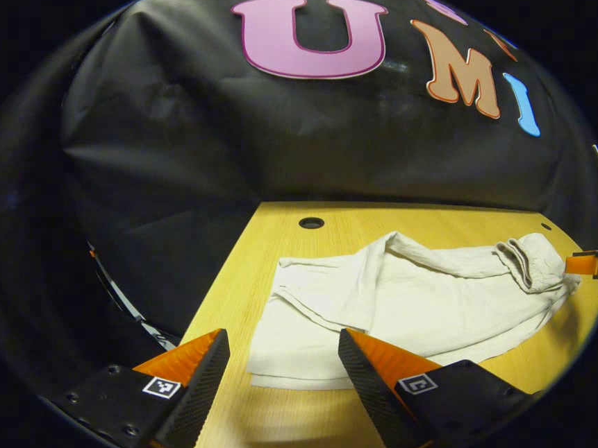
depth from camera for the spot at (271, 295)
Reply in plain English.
About 24.2 centimetres.
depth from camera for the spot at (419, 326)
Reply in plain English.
About 17.6 centimetres.
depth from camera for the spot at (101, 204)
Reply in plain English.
About 35.8 centimetres.
